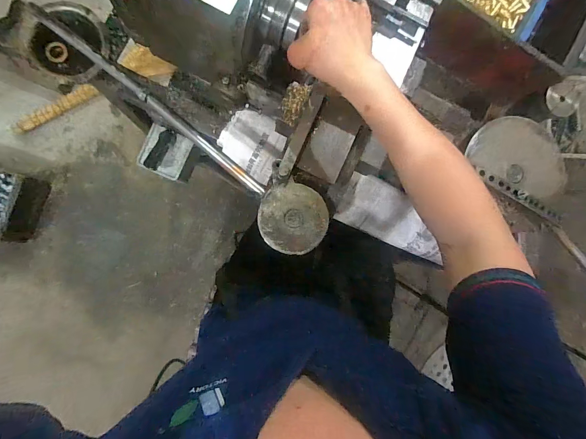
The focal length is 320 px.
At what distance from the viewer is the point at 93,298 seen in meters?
1.268

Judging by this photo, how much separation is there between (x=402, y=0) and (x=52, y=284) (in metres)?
1.425

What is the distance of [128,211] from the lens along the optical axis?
1293mm

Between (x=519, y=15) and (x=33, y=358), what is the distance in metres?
1.755

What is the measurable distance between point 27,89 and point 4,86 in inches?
2.66

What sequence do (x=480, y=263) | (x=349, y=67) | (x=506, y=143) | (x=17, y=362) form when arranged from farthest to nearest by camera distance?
(x=17, y=362), (x=506, y=143), (x=349, y=67), (x=480, y=263)

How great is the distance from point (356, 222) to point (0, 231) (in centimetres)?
119.9

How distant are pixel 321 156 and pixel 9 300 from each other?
1.324 m

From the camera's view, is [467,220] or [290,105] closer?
[467,220]

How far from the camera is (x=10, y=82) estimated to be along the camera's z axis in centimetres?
119.2

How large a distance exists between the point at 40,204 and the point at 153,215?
1.310 ft

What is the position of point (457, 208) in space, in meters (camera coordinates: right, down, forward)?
(0.159, -0.011, 0.309)

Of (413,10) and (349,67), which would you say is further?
(413,10)

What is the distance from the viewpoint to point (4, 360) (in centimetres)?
114.1

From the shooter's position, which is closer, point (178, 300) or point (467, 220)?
point (467, 220)

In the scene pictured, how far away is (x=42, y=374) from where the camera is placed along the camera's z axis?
1185 millimetres

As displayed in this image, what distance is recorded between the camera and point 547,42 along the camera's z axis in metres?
0.672

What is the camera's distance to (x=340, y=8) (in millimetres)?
333

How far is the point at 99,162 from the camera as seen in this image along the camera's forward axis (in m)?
1.269

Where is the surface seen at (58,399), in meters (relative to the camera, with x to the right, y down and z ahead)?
(-0.871, 0.670, 1.181)

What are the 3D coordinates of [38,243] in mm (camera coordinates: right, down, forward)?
(-977, 93, 1223)

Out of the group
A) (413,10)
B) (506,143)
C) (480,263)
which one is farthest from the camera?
(506,143)

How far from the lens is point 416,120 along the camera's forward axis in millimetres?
329
